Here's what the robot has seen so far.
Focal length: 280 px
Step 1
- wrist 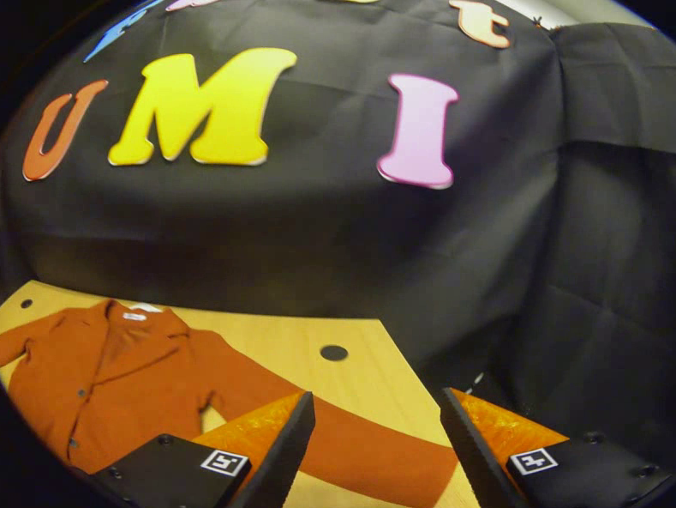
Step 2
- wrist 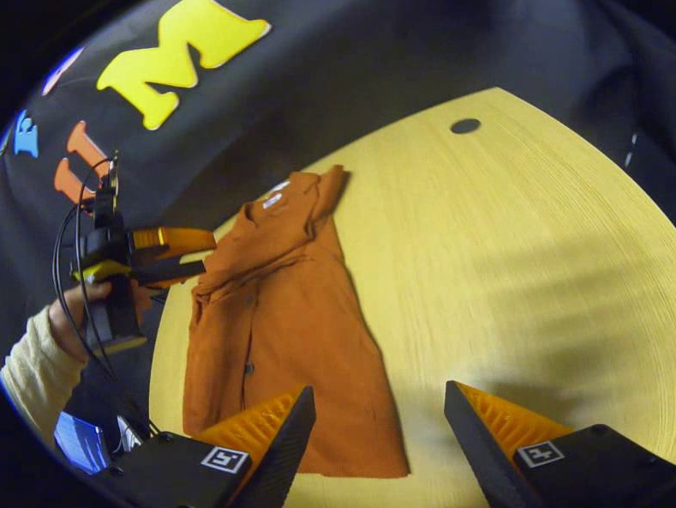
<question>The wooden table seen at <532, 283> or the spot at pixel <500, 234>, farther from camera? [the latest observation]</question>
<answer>the spot at pixel <500, 234></answer>
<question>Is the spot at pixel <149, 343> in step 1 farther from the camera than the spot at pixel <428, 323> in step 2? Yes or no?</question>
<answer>yes</answer>
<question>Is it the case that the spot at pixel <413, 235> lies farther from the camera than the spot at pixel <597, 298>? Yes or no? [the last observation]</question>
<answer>yes</answer>
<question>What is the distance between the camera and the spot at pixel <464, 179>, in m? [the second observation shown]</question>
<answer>around 0.310 meters</answer>
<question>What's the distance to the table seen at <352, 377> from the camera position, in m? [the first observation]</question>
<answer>around 0.396 meters</answer>
